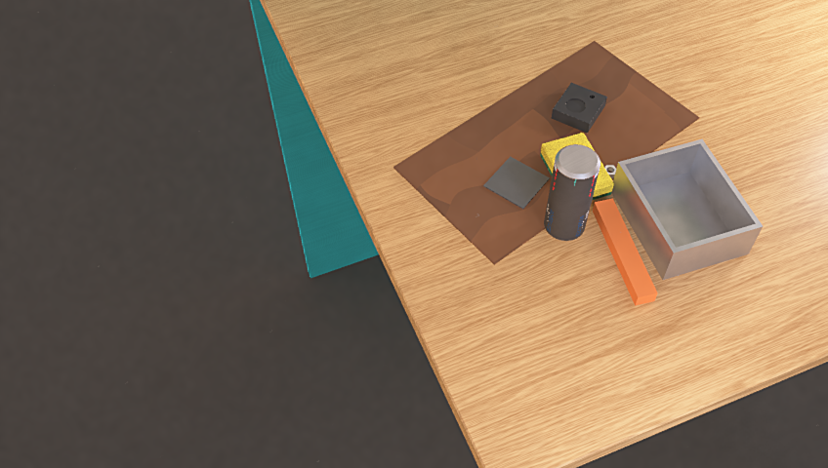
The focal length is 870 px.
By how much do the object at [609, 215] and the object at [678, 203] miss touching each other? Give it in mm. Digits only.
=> 12
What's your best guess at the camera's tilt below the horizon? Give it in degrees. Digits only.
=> 55
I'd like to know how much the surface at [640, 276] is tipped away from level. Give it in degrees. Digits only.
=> 0
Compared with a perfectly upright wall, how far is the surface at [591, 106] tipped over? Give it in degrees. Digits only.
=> 89
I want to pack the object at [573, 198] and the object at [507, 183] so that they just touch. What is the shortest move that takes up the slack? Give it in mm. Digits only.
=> 31
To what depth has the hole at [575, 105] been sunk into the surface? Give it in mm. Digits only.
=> 3
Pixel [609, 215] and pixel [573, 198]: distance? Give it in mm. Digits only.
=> 102
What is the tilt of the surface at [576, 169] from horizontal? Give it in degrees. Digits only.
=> 2
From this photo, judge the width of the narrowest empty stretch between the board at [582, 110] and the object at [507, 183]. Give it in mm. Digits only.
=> 95
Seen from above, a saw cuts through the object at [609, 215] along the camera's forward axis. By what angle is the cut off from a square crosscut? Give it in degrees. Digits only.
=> 76
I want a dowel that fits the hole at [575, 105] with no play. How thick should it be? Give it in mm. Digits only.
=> 28
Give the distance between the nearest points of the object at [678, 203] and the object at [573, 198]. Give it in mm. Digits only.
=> 56
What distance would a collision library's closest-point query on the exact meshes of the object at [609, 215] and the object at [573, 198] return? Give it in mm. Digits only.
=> 18
